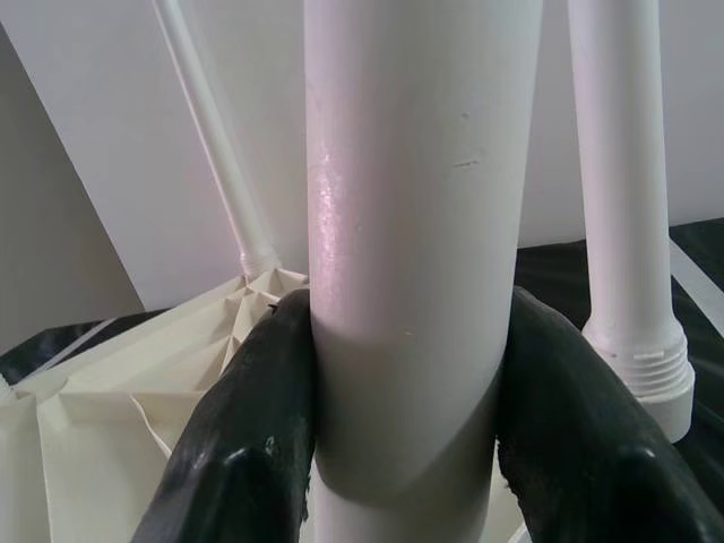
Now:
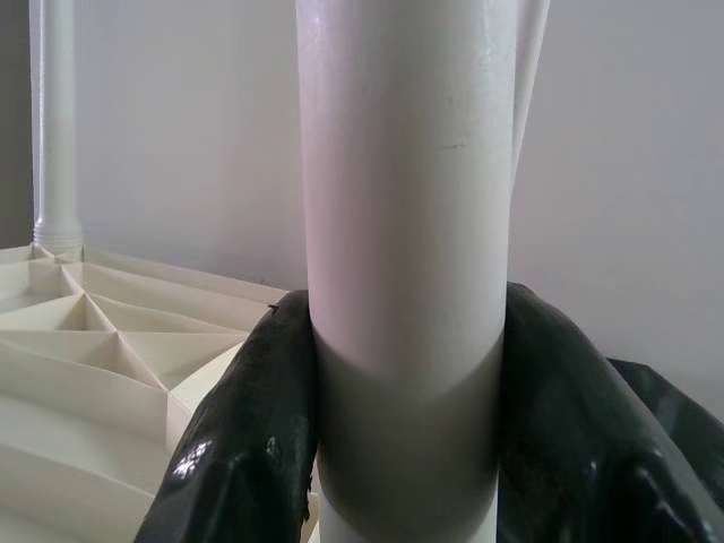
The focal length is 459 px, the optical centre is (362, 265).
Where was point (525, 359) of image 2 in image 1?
on the gripper
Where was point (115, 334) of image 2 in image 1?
hidden
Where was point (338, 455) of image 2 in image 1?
on the gripper
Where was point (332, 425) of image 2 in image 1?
on the gripper
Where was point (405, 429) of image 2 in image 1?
moved
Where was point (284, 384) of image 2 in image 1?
on the gripper
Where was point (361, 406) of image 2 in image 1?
on the gripper
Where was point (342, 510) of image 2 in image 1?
on the gripper
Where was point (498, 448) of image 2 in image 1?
on the gripper
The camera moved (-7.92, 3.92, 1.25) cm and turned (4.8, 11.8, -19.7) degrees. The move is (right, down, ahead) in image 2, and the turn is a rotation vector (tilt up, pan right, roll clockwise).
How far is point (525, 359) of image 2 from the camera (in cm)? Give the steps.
In image 1: it moves with the camera, so can't triangulate
Estimated depth: about 6.6 cm
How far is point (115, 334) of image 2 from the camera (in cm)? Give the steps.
In image 1: hidden, so can't triangulate
Estimated depth: about 28.9 cm
